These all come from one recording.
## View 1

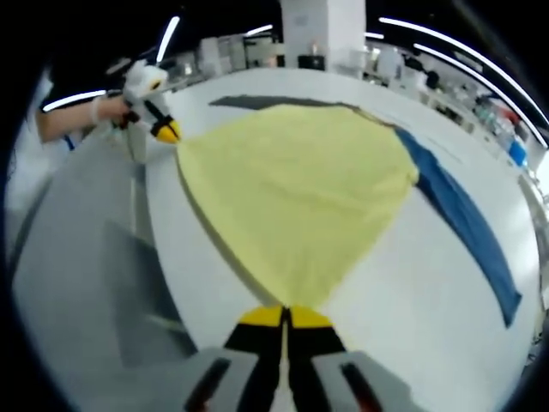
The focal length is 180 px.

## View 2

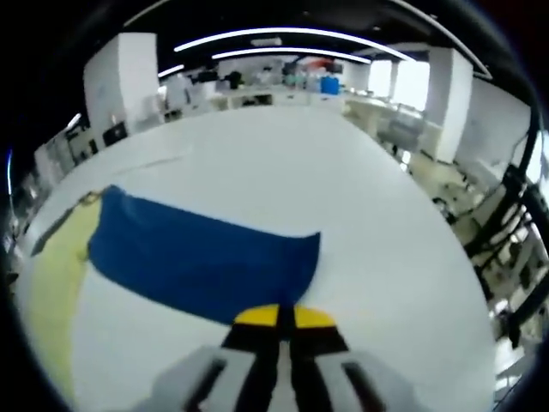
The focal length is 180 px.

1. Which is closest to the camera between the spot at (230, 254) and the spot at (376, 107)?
spot at (230, 254)
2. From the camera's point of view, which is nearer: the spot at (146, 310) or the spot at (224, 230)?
spot at (146, 310)
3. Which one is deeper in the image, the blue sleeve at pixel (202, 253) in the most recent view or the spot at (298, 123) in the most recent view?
spot at (298, 123) in the most recent view
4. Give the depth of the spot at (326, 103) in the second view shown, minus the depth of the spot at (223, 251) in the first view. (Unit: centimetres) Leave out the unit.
161.6
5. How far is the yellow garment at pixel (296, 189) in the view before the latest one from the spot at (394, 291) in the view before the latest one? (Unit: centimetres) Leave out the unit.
14.9
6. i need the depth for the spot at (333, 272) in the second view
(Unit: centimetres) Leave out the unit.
15.2
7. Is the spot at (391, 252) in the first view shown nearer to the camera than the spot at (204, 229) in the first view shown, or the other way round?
spot at (391, 252) in the first view shown
